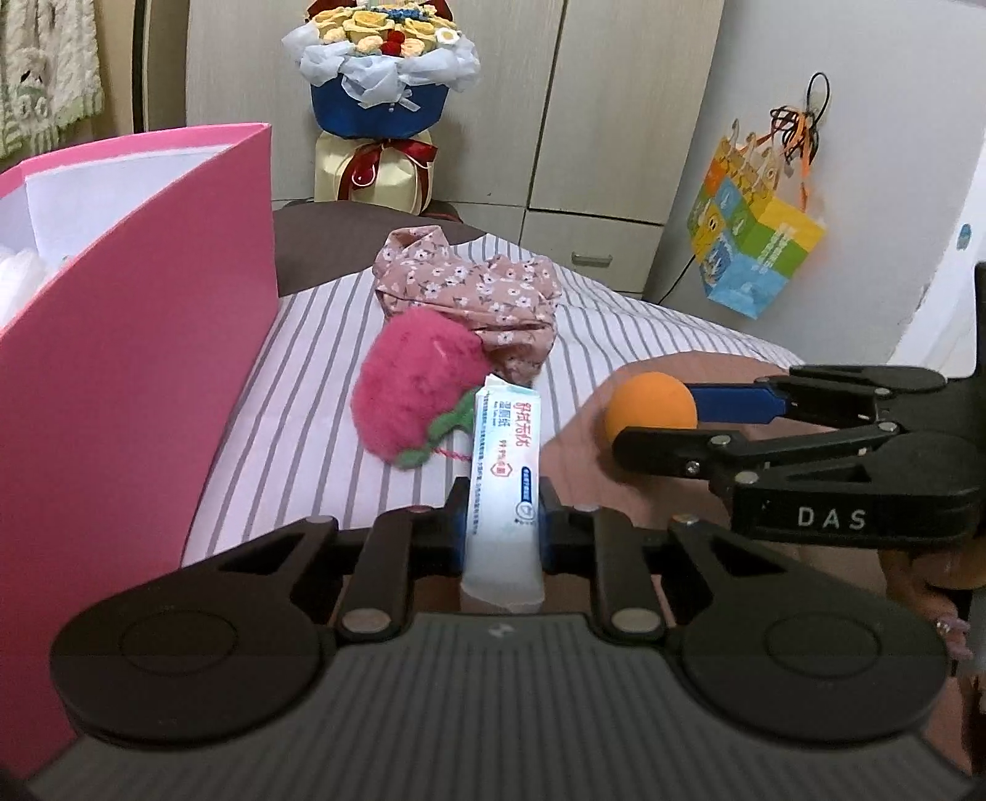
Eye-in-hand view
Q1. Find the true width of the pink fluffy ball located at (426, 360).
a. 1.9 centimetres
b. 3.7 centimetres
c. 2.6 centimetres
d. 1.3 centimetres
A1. b. 3.7 centimetres

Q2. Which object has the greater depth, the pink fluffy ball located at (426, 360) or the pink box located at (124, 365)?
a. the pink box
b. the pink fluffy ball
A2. b. the pink fluffy ball

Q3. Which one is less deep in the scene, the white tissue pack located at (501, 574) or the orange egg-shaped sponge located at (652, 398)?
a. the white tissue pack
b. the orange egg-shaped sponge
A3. a. the white tissue pack

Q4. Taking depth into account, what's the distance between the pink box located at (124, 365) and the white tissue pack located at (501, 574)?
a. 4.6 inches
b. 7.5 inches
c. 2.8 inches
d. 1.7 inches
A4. a. 4.6 inches

